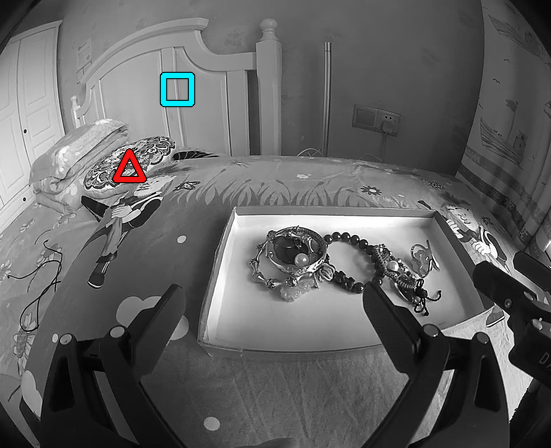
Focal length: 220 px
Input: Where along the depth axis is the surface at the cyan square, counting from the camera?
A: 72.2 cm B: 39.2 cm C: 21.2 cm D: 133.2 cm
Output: A
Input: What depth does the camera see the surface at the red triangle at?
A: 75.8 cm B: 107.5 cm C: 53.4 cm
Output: C
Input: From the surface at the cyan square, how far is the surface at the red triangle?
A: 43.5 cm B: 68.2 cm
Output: A
